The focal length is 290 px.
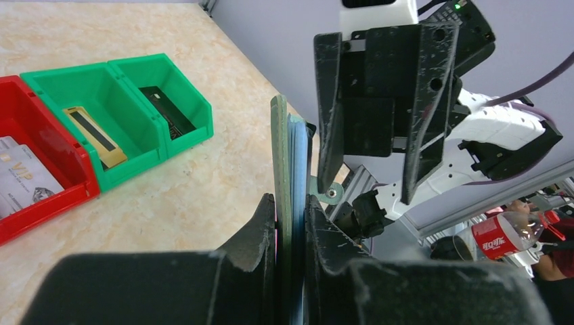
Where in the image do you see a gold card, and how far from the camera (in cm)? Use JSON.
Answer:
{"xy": [95, 132], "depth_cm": 46.5}

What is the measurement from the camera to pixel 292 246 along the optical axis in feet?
0.348

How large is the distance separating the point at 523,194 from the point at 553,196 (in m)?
0.258

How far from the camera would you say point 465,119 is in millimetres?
352

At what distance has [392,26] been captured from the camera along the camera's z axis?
0.210 metres

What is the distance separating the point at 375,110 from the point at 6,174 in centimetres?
44.5

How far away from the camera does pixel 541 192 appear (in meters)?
0.932

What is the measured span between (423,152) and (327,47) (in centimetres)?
10.5

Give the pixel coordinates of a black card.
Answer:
(169, 115)

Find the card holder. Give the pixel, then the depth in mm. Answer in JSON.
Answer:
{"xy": [284, 156], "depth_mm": 110}

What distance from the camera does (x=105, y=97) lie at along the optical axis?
1.631 ft

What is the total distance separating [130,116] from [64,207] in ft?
0.587

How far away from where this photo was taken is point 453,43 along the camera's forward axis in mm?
188

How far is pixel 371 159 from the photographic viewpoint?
947 mm

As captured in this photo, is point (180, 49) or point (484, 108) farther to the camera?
point (180, 49)

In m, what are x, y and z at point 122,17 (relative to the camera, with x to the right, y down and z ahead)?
(-0.390, -0.335, 0.668)

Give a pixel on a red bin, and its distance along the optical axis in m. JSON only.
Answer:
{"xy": [41, 196], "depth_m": 0.371}

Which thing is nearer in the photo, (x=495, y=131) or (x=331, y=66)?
(x=331, y=66)

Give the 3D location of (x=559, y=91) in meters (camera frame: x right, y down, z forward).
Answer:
(0.613, -0.164, 0.662)

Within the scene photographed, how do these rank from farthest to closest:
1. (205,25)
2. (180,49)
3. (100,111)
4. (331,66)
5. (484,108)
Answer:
(205,25), (180,49), (100,111), (484,108), (331,66)

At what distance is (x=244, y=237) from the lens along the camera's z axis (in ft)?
0.299
